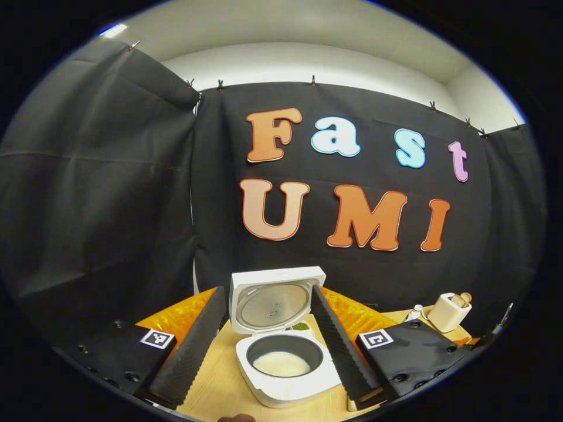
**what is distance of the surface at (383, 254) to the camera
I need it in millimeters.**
roughly 795 mm

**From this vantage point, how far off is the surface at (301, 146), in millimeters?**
roughly 837 mm

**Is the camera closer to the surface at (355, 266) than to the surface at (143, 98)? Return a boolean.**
false

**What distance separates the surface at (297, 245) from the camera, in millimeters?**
roughly 848 mm

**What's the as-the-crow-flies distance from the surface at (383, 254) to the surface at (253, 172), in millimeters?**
roughly 781 mm

